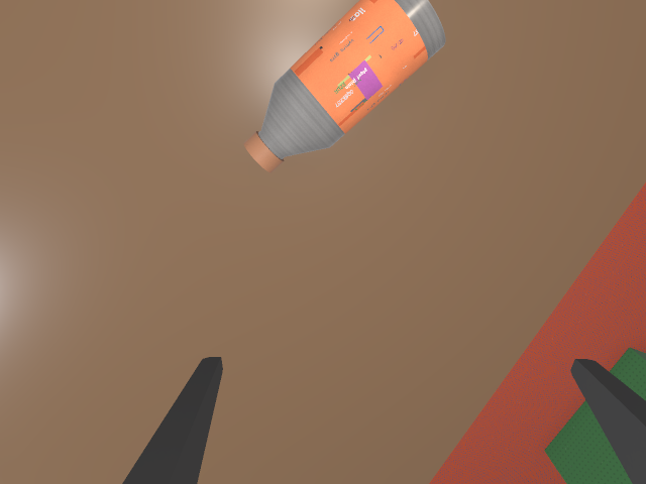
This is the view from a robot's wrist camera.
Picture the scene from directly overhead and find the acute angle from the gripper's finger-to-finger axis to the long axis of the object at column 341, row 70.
41 deg

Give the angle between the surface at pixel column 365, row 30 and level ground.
30 deg

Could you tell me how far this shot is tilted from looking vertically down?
24 deg

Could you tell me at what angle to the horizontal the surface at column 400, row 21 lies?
9 deg

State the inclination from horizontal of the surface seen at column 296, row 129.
30 deg

